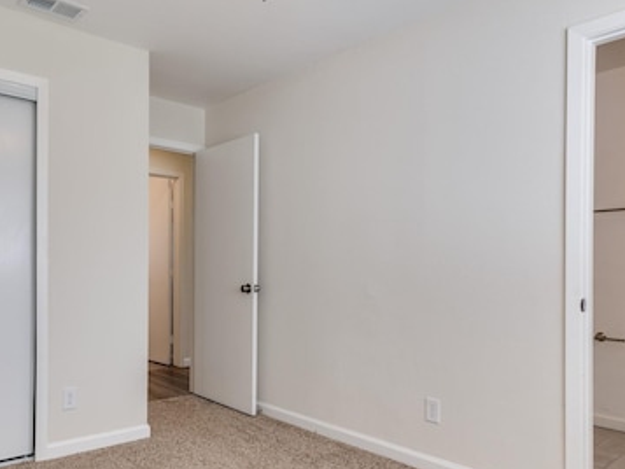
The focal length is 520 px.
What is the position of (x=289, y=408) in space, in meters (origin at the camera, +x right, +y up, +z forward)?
(-0.17, -1.20, 3.46)

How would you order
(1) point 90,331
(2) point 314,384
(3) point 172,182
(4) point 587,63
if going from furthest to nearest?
(3) point 172,182, (2) point 314,384, (1) point 90,331, (4) point 587,63

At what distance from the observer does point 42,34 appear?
274 cm

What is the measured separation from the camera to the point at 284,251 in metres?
3.59

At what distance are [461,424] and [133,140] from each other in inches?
95.2

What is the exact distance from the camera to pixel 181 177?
17.4ft

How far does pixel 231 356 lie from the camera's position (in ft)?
12.4

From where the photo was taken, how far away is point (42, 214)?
266 cm

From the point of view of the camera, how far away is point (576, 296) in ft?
7.57

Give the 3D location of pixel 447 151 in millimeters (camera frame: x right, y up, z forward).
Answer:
(665, 411, 2775)

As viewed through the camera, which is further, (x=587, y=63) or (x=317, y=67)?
(x=317, y=67)

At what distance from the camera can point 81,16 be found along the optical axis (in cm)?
271

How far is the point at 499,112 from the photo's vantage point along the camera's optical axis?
2603mm

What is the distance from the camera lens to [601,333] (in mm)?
3785

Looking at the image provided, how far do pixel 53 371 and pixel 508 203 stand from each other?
2493 millimetres

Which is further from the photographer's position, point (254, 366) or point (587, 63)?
point (254, 366)

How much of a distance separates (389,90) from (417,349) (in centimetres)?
145

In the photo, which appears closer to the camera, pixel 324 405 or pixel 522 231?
pixel 522 231

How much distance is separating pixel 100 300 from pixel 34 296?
37 cm

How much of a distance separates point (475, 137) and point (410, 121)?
40 cm

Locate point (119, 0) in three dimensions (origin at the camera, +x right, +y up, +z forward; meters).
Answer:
(-0.97, 1.16, 2.58)

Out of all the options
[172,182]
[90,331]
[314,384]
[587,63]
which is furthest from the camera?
[172,182]

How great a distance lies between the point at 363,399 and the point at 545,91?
6.03 ft
